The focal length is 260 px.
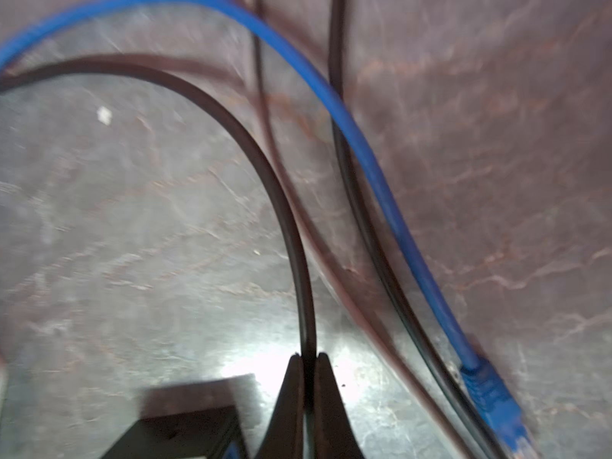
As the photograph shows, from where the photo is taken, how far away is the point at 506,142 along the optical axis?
4.01 inches

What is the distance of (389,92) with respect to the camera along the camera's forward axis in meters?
0.11

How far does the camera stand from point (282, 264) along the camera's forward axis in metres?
0.13

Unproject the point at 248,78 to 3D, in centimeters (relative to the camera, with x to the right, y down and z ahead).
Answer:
(-2.7, -6.6, 11.8)

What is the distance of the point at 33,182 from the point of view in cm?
15.6

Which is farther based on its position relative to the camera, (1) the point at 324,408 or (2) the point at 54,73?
(2) the point at 54,73

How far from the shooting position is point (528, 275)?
4.12 inches

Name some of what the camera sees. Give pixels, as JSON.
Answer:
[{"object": "black cable", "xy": [244, 135]}]

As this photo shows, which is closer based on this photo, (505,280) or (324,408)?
(324,408)

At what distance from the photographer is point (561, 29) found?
95 millimetres

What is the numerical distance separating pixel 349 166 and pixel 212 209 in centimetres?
7.2

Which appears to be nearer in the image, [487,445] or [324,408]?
[324,408]

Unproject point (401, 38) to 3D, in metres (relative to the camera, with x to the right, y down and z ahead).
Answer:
(0.040, -0.075, 0.106)

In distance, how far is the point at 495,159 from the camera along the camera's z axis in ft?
0.34

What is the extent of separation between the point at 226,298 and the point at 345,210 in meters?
0.07

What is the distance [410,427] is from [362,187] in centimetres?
10.5

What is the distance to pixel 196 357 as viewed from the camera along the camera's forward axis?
14.2cm

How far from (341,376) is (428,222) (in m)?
0.08
